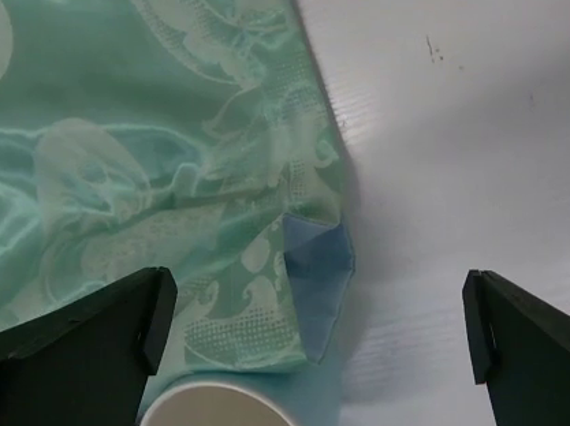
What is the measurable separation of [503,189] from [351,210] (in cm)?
7.9

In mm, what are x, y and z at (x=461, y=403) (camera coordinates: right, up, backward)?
(101, -110, -299)

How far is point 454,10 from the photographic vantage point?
0.249 meters

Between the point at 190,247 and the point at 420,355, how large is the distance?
0.141 metres

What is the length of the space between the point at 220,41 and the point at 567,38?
0.171 metres

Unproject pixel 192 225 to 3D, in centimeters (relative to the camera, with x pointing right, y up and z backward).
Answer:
(-4.7, -0.7, -27.9)

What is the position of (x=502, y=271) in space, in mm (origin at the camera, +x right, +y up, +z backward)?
(115, -31, -273)

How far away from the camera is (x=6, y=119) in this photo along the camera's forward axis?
0.328m

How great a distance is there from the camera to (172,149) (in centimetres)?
30.4

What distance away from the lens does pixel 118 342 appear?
0.410 feet

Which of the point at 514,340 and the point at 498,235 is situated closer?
the point at 514,340

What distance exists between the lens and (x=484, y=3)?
244mm

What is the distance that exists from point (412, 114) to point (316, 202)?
0.221 feet

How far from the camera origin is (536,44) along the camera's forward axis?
0.242 m

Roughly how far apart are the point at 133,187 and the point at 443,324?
0.192m

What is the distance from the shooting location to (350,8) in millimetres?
262

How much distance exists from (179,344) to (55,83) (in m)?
0.175

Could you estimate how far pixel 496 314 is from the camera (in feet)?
0.408

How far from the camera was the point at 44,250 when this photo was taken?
347 millimetres

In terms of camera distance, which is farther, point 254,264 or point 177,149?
point 177,149

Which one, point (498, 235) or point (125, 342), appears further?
point (498, 235)

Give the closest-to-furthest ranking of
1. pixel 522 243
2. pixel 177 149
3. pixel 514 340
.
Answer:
1. pixel 514 340
2. pixel 522 243
3. pixel 177 149

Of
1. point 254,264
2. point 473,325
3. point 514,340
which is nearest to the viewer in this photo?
point 514,340
